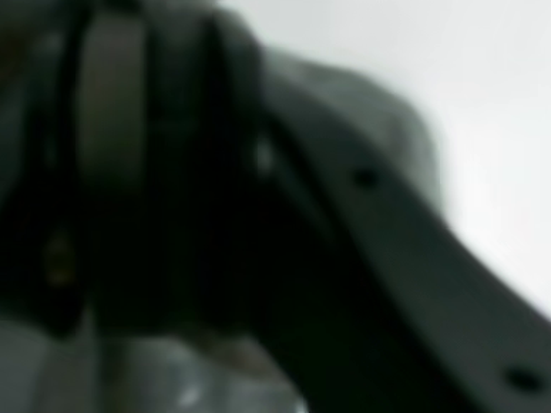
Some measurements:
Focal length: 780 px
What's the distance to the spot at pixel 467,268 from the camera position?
Roughly 75 mm

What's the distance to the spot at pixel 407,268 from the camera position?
Roughly 74 mm

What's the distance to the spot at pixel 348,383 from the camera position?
Roughly 81 mm

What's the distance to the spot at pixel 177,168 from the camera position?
Roughly 95 mm

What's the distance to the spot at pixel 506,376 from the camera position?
Roughly 64 mm

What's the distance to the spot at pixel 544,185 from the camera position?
Roughly 227 mm

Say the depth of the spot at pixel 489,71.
Roughly 218 mm

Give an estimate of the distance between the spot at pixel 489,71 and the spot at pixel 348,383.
Roughly 156 mm

